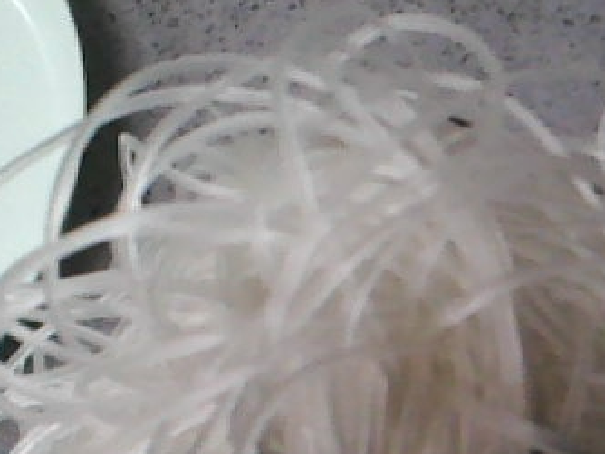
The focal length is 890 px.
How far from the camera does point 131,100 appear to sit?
0.233 m

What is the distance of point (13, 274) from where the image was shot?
0.528ft

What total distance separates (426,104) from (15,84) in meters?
0.147

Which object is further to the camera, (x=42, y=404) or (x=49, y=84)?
(x=49, y=84)

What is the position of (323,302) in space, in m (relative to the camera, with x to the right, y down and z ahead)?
(0.002, 0.009, 0.105)

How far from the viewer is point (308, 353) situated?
0.335ft

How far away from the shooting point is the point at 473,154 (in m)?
0.113

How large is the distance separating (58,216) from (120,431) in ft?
0.297

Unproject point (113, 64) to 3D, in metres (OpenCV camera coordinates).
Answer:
(-0.049, -0.043, 0.244)

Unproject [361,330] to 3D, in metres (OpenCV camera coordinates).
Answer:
(0.007, 0.012, 0.102)

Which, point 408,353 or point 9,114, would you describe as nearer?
point 408,353

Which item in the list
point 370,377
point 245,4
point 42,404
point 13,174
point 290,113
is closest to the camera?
point 370,377

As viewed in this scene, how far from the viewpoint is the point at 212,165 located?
13.4 cm

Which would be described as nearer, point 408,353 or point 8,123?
point 408,353

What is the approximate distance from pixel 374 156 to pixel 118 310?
0.047 meters

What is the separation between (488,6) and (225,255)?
0.150m

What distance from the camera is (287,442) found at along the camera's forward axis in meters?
0.096

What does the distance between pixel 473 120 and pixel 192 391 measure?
54 millimetres

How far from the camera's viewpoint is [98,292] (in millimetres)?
140

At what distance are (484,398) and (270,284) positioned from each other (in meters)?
0.032

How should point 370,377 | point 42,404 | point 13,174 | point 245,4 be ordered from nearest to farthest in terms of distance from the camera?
point 370,377 → point 42,404 → point 13,174 → point 245,4

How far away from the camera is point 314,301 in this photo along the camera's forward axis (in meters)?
0.106

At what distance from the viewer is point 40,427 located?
0.150 metres
